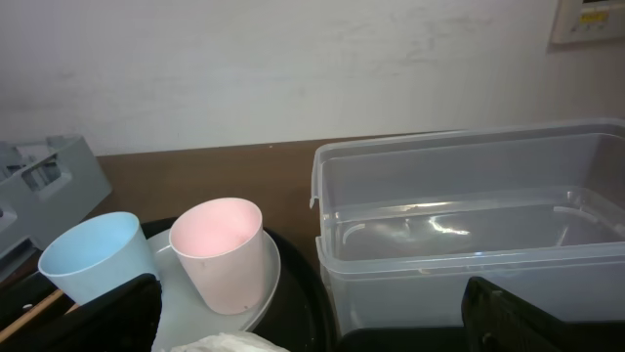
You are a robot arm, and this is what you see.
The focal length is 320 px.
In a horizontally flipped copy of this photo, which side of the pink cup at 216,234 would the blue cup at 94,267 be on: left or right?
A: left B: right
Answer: B: right
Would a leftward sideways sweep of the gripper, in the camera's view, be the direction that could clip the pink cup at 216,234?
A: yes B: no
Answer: A: yes
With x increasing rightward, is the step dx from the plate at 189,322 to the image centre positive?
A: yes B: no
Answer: A: yes
